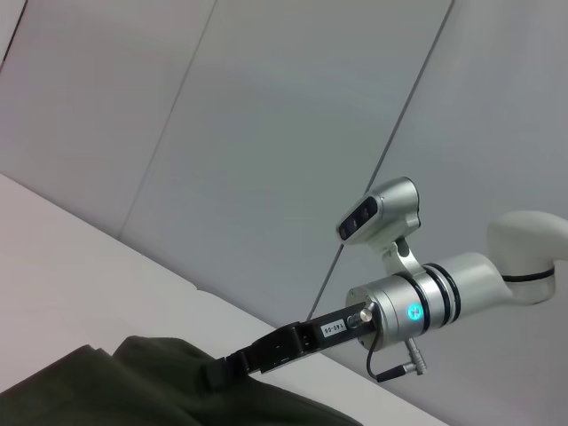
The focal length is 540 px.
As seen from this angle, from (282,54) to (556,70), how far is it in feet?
1.360

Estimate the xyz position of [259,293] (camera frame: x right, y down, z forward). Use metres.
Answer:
(-0.030, 0.127, 0.892)

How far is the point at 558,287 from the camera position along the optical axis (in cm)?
75.4

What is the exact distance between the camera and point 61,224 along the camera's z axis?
0.921m

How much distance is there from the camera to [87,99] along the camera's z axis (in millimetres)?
1019

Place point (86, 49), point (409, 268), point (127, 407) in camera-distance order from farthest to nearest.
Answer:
point (86, 49), point (409, 268), point (127, 407)

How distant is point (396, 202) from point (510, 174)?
38.9cm

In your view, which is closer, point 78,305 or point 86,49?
point 78,305

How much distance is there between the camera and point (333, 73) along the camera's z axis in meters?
0.878

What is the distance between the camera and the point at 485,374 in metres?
0.774

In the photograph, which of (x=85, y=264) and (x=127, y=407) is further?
(x=85, y=264)

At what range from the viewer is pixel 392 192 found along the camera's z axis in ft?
1.572

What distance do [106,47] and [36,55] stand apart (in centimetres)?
15.4

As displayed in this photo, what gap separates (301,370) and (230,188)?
0.339m

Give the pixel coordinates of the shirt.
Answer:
(98,390)

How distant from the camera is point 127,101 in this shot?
3.262 ft

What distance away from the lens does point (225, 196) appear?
92.3 centimetres

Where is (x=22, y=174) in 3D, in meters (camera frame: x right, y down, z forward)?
(-0.493, -0.082, 1.056)
